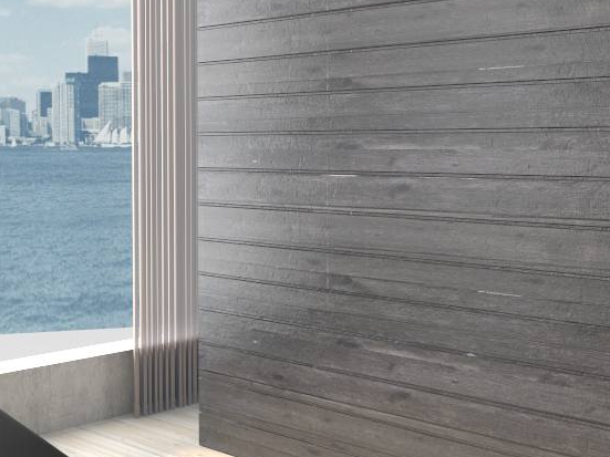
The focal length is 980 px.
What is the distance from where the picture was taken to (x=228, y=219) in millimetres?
3459

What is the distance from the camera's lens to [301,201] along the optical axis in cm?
320

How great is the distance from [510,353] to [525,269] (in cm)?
24

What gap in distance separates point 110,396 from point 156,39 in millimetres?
1454

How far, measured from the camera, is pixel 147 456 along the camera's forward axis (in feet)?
11.6

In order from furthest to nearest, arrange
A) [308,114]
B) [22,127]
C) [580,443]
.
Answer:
[22,127] > [308,114] > [580,443]

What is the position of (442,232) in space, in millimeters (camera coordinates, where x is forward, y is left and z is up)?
(2812, -394, -12)

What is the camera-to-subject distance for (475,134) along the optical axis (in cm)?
271

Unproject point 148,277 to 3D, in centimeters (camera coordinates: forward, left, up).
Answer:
(401, 63, -20)

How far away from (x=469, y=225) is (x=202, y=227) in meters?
1.17

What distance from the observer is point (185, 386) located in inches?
164

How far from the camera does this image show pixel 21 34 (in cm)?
3109

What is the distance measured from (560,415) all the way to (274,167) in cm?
125

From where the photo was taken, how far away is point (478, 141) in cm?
270

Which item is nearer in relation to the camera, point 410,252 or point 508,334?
point 508,334

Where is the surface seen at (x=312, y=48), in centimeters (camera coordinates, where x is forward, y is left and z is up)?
(312, -2, 58)

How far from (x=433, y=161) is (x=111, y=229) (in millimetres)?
30290

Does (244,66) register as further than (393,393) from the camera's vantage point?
Yes

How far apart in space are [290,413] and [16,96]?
2974 cm

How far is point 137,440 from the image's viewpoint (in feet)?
12.2

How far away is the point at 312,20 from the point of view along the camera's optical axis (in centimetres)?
312

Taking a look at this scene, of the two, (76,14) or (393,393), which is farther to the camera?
(76,14)

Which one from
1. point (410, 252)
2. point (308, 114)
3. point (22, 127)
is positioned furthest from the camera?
point (22, 127)
